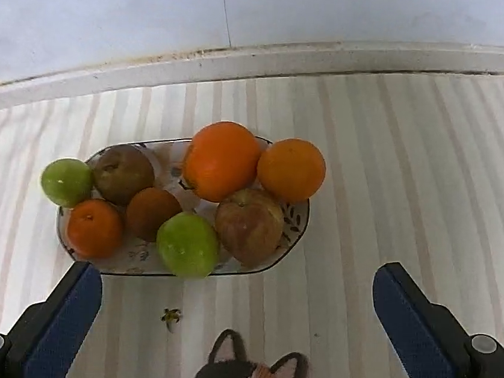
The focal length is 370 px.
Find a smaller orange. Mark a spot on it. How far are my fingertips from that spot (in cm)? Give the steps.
Where the fingertips would meet: pixel (238, 265), depth: about 12.9 cm
Smaller orange: pixel (291, 169), depth: about 33.9 cm
Ahead = object depth - fingertip depth = 33.9 - 12.9 = 21.0 cm
Right of the fingertips: about 5.0 cm
Down from the fingertips: about -3.1 cm
Distance = sqrt(ahead^2 + right^2 + down^2) = sqrt(21.0^2 + 5.0^2 + (-3.1)^2) = 21.8 cm
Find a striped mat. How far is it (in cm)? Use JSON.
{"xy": [389, 141], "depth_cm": 43.3}
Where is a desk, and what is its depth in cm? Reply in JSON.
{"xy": [450, 177], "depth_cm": 39.8}
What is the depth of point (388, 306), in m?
0.097
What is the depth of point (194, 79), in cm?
50.8
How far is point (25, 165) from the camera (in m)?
0.467
